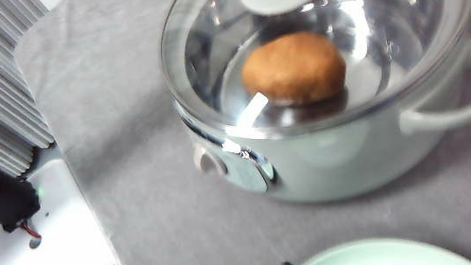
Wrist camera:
> How much jaw opening does the potato require? Answer in inches.
2.4 inches or so.
> How long is the potato please? Answer in inches.
3.5 inches or so.
> What's the camera's distance to the potato? Answer in inches.
The camera is 13.4 inches from the potato.
